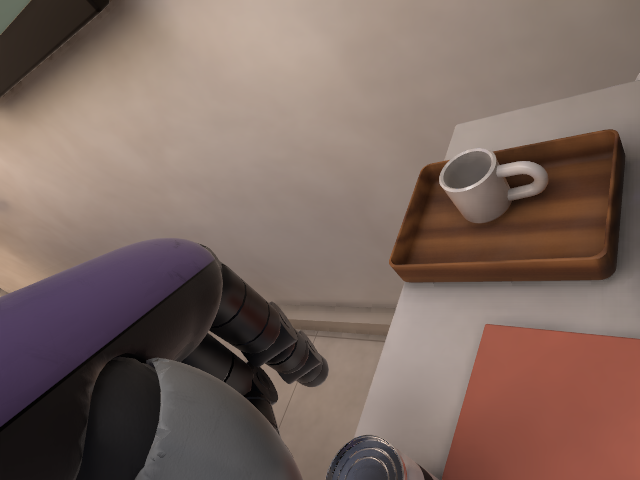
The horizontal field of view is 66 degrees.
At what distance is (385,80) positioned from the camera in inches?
33.15

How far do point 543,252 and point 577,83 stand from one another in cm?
44.8

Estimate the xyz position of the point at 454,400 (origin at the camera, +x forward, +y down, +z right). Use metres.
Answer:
(0.366, 0.120, 0.100)

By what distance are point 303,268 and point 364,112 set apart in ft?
2.44

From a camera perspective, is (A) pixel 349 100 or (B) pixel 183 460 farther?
(A) pixel 349 100

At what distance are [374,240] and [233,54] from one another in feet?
1.92

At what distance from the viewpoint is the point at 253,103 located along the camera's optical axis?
1.01 m

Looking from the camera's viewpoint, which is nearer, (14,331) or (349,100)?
(14,331)

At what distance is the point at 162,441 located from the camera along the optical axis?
0.377ft

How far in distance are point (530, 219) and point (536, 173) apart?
4.4cm

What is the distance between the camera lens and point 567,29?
0.66 m

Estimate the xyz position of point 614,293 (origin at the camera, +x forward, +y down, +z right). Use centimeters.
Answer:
(34.5, 3.8, 20.7)

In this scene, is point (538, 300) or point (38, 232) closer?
point (538, 300)

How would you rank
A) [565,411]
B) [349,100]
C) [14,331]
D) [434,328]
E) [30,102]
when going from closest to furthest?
1. [14,331]
2. [565,411]
3. [434,328]
4. [349,100]
5. [30,102]

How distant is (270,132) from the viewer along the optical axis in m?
1.07

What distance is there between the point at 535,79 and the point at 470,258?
1.446 ft

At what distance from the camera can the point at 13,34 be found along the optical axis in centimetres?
89.2

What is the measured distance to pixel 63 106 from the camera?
4.258 feet

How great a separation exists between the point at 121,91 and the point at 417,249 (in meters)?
0.94

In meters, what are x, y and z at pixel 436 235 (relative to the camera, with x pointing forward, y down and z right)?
(0.478, -0.004, 0.113)

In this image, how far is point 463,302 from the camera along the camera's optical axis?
415mm

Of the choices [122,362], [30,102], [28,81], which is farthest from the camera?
[30,102]

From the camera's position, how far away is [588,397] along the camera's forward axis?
0.31 meters
